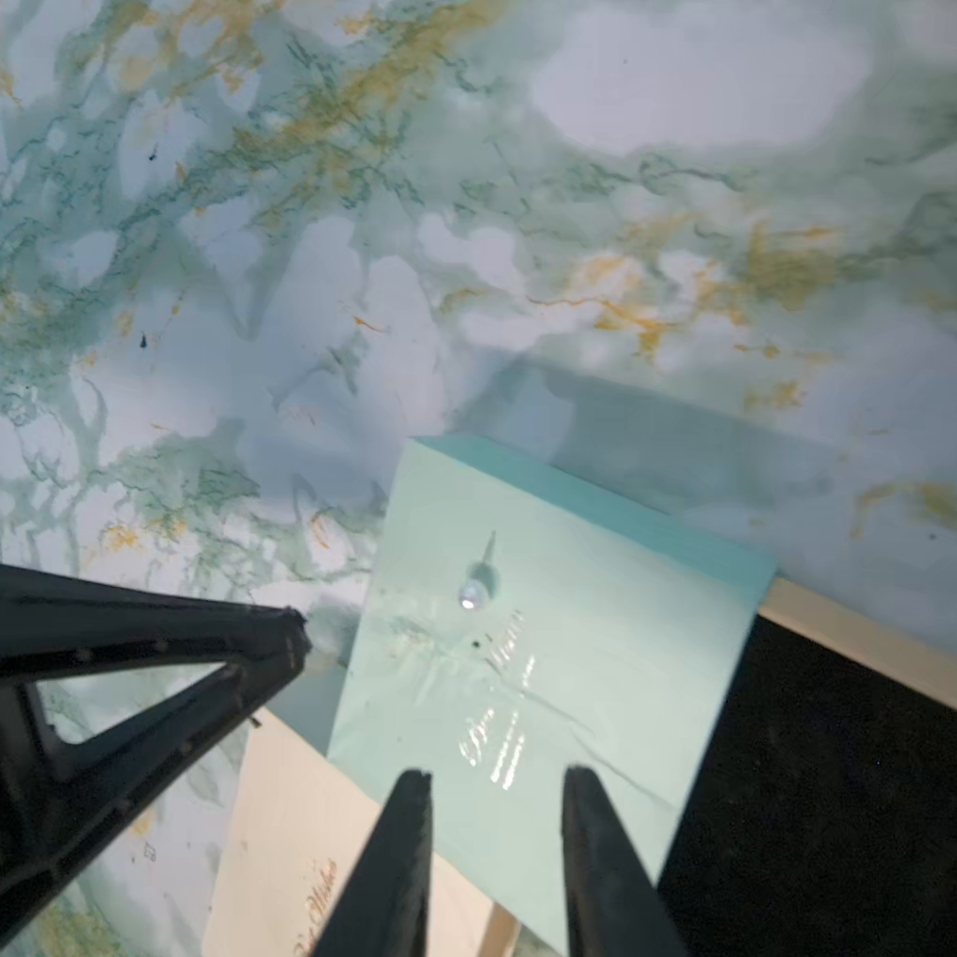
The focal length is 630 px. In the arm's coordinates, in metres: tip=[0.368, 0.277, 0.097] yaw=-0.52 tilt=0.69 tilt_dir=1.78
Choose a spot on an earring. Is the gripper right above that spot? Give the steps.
Earring: pixel (473, 592)
Going straight down, the gripper lands at: (596, 696)
Offset right in the picture ≈ -0.031 m
Offset up in the picture ≈ 0.019 m
Picture right, in the arm's axes = (cos(yaw), sin(yaw)) = (cos(-0.52), sin(-0.52)) = (0.868, -0.497)
Picture up, in the arm's axes = (-sin(yaw), cos(yaw)) = (0.497, 0.868)
Move = offset right * picture right + offset up * picture up = -0.031 * (0.868, -0.497) + 0.019 * (0.497, 0.868) = (-0.017, 0.032) m
Target = tip + move = (0.368, 0.277) + (-0.017, 0.032) = (0.351, 0.309) m
Distance to move = sqrt((-0.017)^2 + 0.032^2) = 0.036 m
Lined up (within 0.02 m)? 0.036 >= 0.02, so no
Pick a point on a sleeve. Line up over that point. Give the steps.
Sleeve: pixel (546, 675)
Going straight down, the gripper lands at: (596, 696)
Offset right in the picture ≈ -0.012 m
Offset up in the picture ≈ 0.002 m
Picture right, in the arm's axes = (cos(yaw), sin(yaw)) = (cos(-0.52), sin(-0.52)) = (0.868, -0.497)
Picture up, in the arm's axes = (-sin(yaw), cos(yaw)) = (0.497, 0.868)
Move = offset right * picture right + offset up * picture up = -0.012 * (0.868, -0.497) + 0.002 * (0.497, 0.868) = (-0.009, 0.008) m
Target = tip + move = (0.368, 0.277) + (-0.009, 0.008) = (0.359, 0.285) m
Distance to move = sqrt((-0.009)^2 + 0.008^2) = 0.012 m
Lined up already (within 0.02 m)? 0.012 < 0.02, so yes
